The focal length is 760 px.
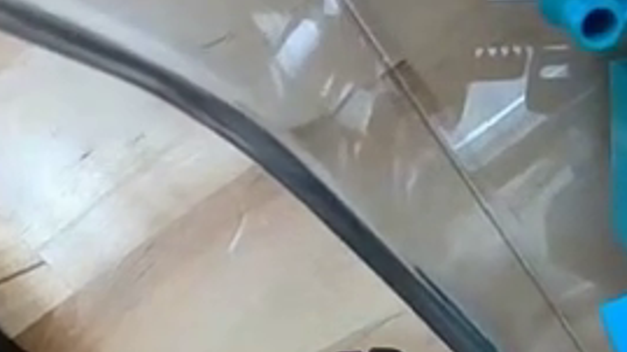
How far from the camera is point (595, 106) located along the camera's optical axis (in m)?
0.138

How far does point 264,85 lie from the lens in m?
0.139

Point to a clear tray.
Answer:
[141,50]

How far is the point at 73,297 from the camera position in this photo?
0.159 meters

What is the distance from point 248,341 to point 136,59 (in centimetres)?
6.4

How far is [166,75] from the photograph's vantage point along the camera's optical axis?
140 millimetres

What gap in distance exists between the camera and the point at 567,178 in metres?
0.144

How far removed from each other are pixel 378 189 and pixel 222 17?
43mm

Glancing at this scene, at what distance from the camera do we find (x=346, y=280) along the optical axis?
155 mm

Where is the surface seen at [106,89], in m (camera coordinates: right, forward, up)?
(-0.038, 0.141, 0.016)

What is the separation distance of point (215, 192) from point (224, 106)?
0.018 metres

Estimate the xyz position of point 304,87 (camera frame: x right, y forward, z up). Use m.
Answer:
(-0.002, 0.139, 0.016)

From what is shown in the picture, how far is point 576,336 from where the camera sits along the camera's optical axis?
0.515 ft

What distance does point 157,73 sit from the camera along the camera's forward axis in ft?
0.458

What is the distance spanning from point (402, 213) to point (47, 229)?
72mm
